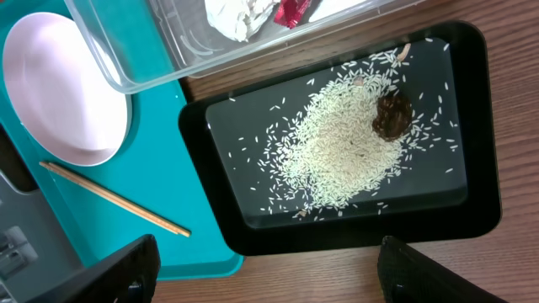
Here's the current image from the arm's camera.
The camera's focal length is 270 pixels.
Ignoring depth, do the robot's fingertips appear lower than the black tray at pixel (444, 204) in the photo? Yes.
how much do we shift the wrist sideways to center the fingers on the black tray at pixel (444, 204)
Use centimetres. Right by 18.1 centimeters.
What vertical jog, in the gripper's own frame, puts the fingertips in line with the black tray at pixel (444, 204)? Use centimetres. Down by 9.6 centimeters.
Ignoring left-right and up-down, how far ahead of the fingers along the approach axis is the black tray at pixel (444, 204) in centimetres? 16.0 centimeters.
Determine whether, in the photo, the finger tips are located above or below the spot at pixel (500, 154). Below.
